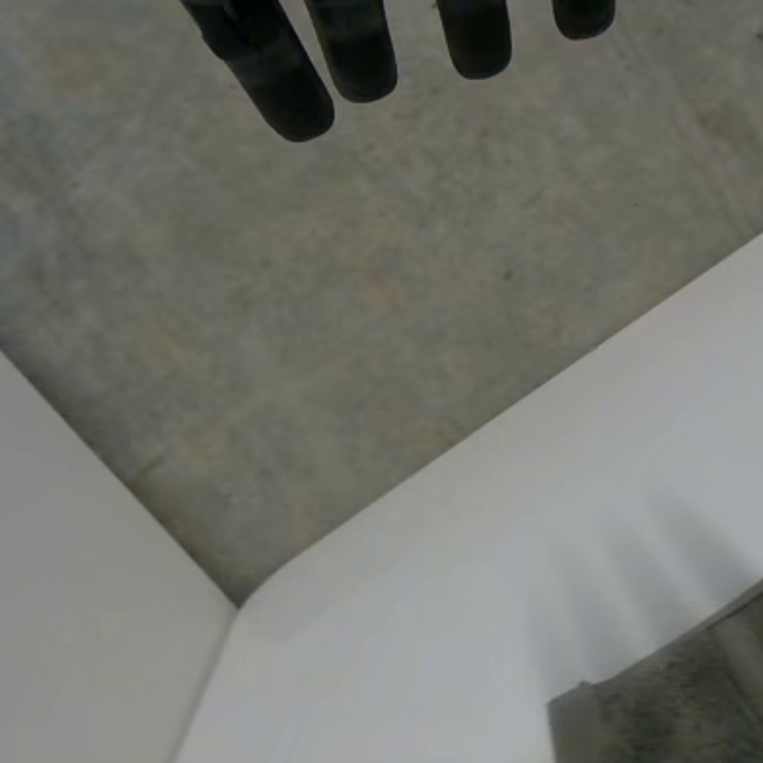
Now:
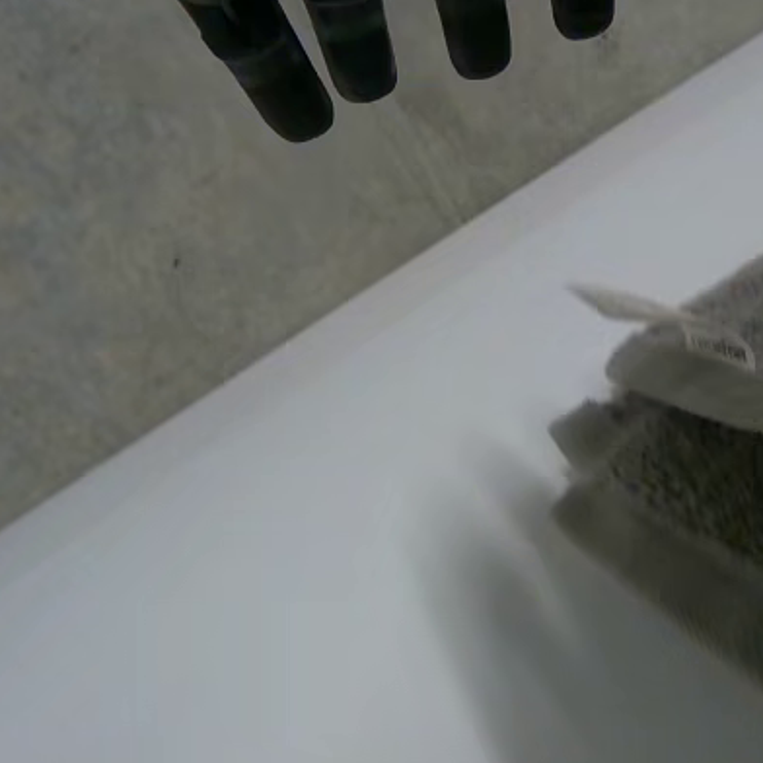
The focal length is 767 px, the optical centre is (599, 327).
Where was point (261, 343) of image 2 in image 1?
[574, 348]
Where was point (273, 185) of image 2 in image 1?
[589, 204]
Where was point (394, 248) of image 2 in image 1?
[691, 259]
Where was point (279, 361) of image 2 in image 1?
[598, 364]
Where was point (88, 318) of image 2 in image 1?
[437, 324]
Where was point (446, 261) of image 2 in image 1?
[756, 271]
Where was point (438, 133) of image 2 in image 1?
[734, 149]
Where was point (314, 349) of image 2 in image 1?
[636, 354]
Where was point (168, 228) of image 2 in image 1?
[502, 244]
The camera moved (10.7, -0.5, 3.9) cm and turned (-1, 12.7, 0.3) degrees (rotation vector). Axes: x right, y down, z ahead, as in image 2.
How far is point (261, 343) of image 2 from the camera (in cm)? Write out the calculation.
Match in image 1: (574, 348)
Lens distortion: small
Without the rotation = (574, 348) rotated by (1, -12.7, -0.3) degrees = (400, 336)
Parallax in x = 400 - 261 = 139 px
Pixels from centre = 400 - 599 = -199 px
Depth = (focal length · move right - pixels from centre · move ahead) / parallax = (767 · 10.7 - (-199) · 3.9) / 139 = (8206.9 - (-776.1)) / 139 = 8983 / 139 = 64.6 cm
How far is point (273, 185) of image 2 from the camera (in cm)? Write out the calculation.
Match in image 1: (589, 204)
Lens distortion: small
Without the rotation = (589, 204) rotated by (1, -12.7, -0.3) degrees = (415, 187)
Parallax in x = 415 - 273 = 142 px
Pixels from centre = 415 - 599 = -184 px
Depth = (focal length · move right - pixels from centre · move ahead) / parallax = (767 · 10.7 - (-184) · 3.9) / 142 = (8206.9 - (-717.6)) / 142 = 8924.5 / 142 = 62.8 cm
